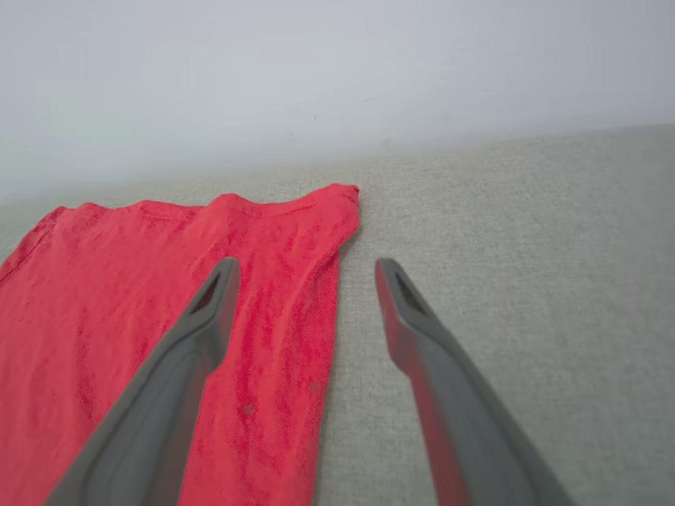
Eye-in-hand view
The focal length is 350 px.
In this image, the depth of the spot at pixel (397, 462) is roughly 6.2in.
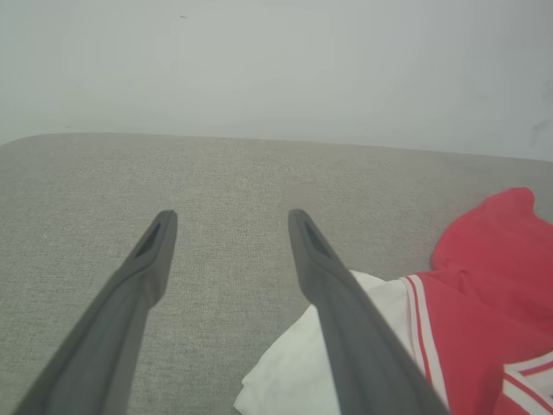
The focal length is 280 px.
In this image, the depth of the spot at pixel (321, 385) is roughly 7.4in.
